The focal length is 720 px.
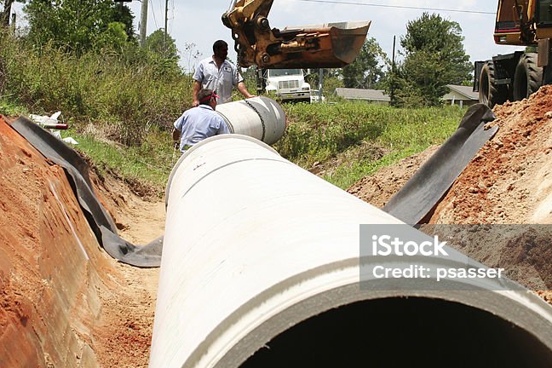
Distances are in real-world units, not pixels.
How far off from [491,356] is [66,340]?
9.83 feet

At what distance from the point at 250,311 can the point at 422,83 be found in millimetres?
50135

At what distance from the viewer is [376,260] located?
2152mm

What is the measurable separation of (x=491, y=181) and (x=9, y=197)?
171 inches

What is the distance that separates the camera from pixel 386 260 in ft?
7.15

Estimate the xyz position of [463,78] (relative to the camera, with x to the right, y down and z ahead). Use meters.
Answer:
(18.41, -10.32, 70.50)

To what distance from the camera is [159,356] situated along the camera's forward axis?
2583 mm

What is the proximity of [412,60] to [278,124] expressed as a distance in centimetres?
3994

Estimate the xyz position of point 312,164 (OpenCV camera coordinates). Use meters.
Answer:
(0.70, -0.37, 13.94)

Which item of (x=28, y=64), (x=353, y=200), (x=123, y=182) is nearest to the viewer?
(x=353, y=200)

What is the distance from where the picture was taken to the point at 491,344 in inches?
121

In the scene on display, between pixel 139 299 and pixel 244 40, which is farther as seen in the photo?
pixel 244 40

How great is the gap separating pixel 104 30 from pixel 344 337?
23.3 m

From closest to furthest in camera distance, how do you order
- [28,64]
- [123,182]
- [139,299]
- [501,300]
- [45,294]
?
[501,300] → [45,294] → [139,299] → [123,182] → [28,64]

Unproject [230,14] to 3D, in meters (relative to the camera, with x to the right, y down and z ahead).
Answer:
(-0.78, -2.91, 12.25)

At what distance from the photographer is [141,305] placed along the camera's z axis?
21.6 ft

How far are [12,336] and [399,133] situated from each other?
11335mm

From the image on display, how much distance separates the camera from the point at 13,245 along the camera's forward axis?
509 centimetres

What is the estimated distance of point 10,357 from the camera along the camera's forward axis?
156 inches

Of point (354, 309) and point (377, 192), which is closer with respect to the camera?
point (354, 309)

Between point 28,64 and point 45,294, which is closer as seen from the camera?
point 45,294

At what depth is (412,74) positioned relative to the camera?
51452 mm

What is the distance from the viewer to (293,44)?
41.1ft
